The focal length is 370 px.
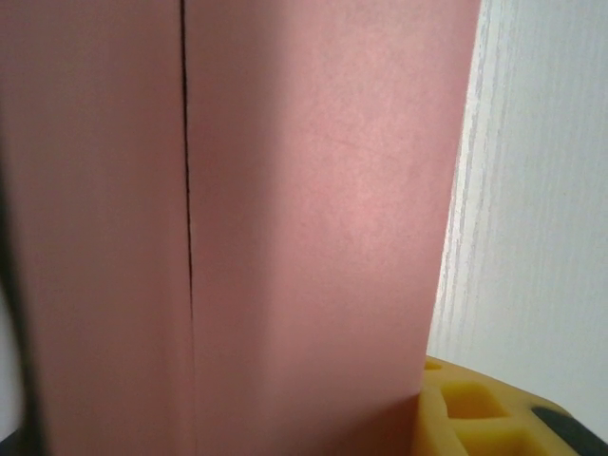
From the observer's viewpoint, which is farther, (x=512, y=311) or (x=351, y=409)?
(x=512, y=311)

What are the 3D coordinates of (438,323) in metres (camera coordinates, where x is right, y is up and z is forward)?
(0.064, -0.044, 0.173)

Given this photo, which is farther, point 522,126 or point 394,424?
point 522,126

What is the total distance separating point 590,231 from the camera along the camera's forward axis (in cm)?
17.0

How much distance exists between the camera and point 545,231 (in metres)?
0.17

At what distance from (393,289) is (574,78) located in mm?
154

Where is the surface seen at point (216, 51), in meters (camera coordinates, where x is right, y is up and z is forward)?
(-0.012, 0.024, 0.051)

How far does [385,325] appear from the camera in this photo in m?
0.06

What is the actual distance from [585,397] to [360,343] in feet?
0.65

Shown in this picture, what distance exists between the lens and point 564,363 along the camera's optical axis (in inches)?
7.25

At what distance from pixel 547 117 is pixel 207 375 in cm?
17.0

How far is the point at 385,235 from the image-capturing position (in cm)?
6.0

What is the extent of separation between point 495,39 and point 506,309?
11.9cm

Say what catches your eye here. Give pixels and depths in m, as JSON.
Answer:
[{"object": "box", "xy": [313, 237], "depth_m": 0.058}]

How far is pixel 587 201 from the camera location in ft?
0.55

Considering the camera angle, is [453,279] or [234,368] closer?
[234,368]

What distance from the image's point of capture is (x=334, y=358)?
6.3cm

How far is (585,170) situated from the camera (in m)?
0.16
